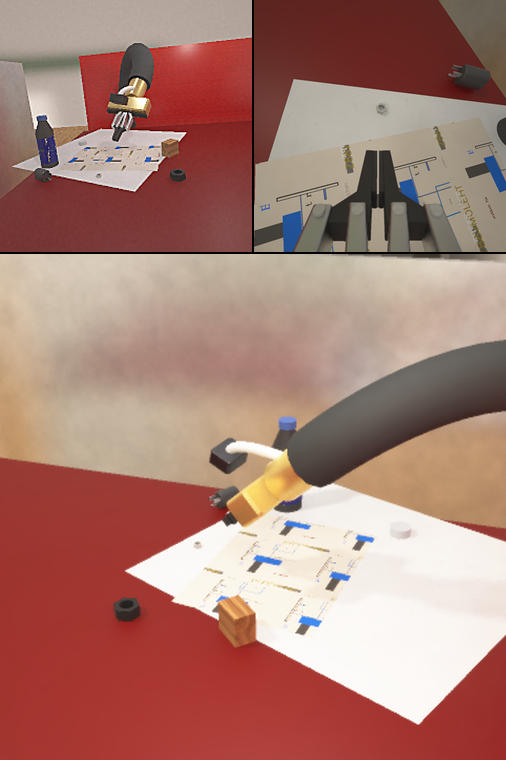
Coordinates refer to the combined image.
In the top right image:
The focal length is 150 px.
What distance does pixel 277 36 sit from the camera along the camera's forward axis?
21.9 centimetres

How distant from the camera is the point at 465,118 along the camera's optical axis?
0.710 feet

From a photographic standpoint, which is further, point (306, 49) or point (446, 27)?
point (446, 27)

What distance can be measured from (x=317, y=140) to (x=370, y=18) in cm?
23.8

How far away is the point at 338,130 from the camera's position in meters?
0.182

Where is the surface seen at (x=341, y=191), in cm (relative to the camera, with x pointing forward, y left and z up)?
(15.9, 4.2, -7.2)

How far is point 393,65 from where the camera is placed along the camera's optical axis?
23.3cm

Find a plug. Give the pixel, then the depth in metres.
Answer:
(470, 76), 0.212 metres

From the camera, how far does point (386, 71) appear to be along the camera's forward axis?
226mm

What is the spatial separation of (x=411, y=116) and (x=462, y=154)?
0.084 metres

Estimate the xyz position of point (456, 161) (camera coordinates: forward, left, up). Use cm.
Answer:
(19.0, -10.0, -4.7)

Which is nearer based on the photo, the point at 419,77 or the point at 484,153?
the point at 484,153

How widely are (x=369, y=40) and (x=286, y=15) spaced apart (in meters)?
0.139

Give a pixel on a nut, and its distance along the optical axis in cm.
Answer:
(382, 105), 19.9 cm

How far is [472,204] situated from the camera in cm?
17.4

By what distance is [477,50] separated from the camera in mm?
545

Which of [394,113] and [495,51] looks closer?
[394,113]

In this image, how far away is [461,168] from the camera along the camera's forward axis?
18.8cm

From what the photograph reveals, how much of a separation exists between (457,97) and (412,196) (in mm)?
165
